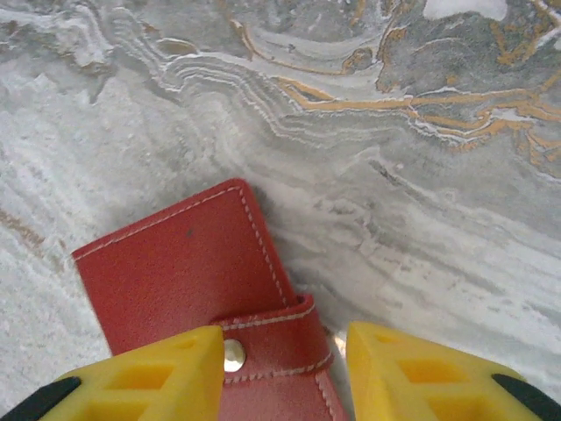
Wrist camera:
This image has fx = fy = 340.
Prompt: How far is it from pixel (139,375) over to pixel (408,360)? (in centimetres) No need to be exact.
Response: 6 cm

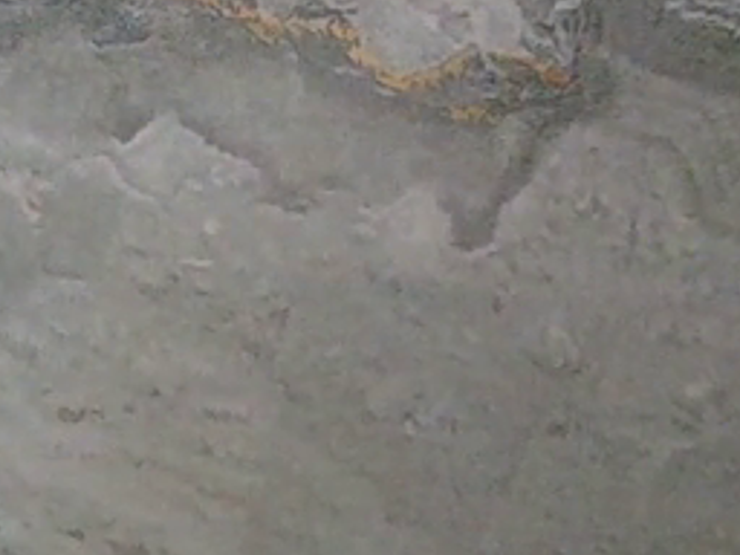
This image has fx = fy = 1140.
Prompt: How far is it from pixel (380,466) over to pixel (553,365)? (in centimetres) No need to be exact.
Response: 2 cm

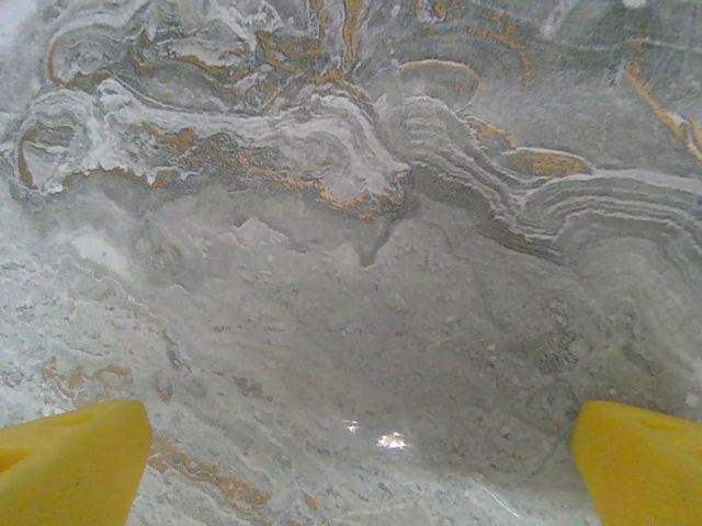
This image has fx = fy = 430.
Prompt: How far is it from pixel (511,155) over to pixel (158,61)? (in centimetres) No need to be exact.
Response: 8 cm

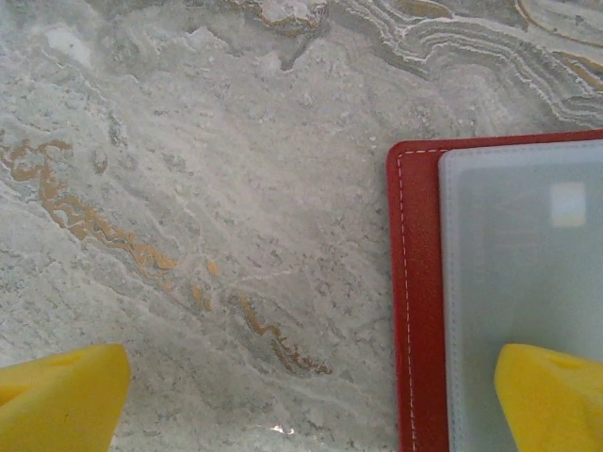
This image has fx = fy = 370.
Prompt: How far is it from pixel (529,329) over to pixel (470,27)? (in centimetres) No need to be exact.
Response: 9 cm

